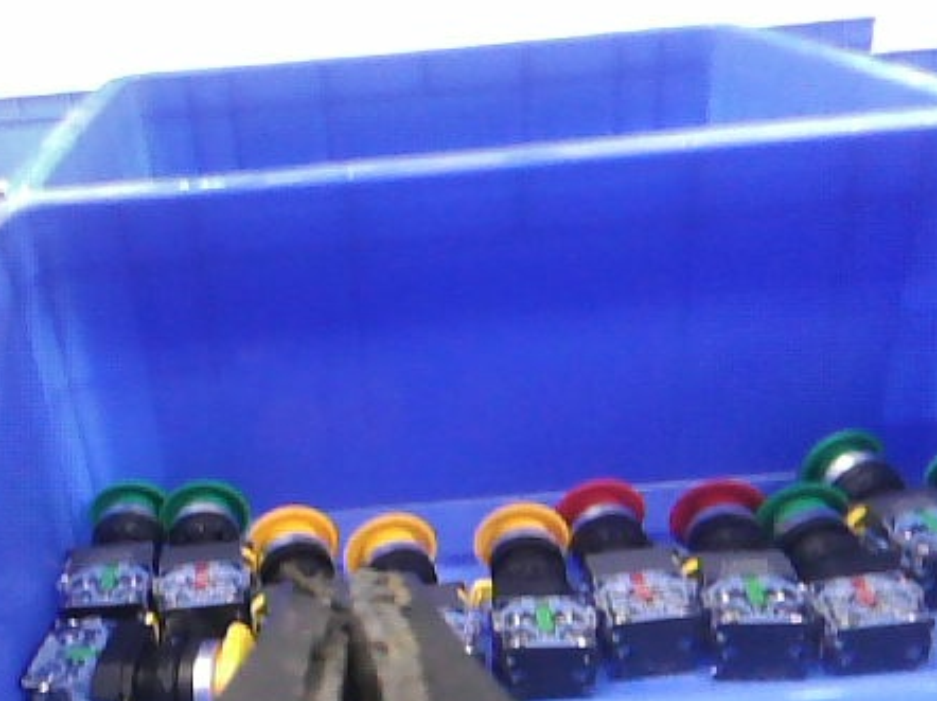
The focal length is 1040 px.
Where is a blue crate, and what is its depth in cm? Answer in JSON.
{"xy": [679, 79], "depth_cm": 72.2}
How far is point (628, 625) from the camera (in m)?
0.37
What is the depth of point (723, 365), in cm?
45.7
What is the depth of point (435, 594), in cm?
38.4
